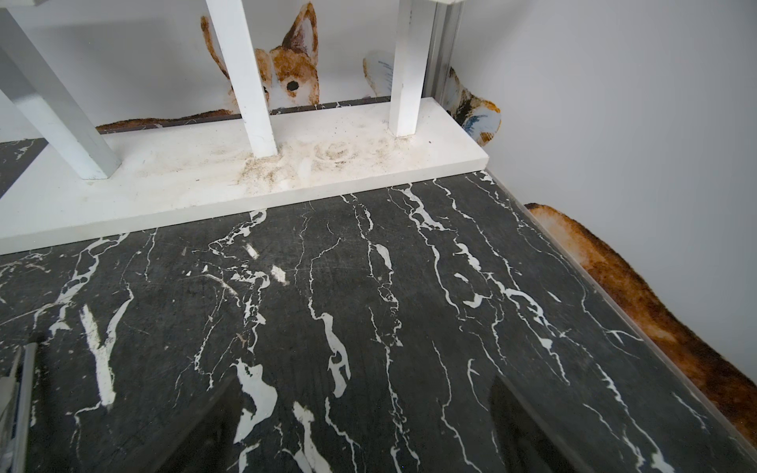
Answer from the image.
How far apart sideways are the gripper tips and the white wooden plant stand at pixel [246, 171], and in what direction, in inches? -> 4.9 in to the left
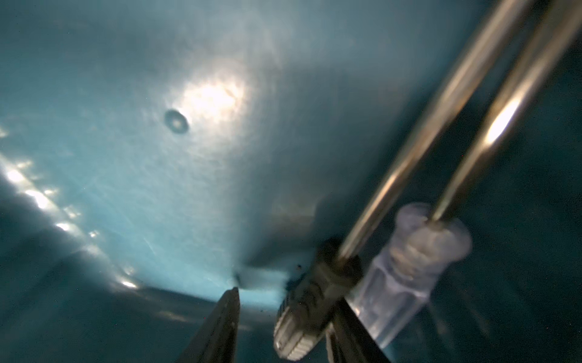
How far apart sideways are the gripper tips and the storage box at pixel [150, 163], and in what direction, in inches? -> 1.7 in to the left
